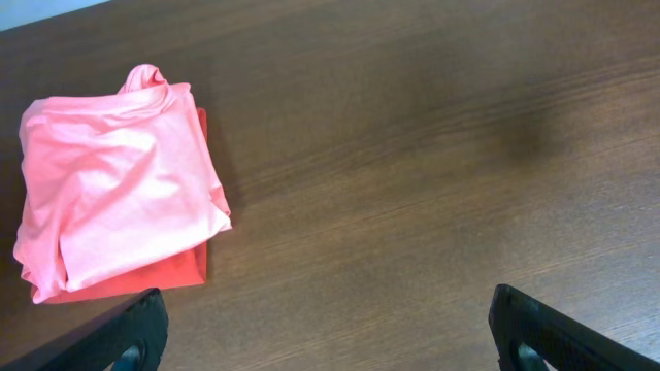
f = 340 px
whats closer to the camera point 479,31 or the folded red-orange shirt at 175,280 The folded red-orange shirt at 175,280
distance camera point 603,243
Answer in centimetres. 34 centimetres
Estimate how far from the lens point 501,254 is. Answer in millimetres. 341 millimetres
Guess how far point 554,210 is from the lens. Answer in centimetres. 35 centimetres
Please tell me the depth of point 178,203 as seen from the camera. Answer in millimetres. 330 millimetres
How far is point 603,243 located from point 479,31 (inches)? 12 inches
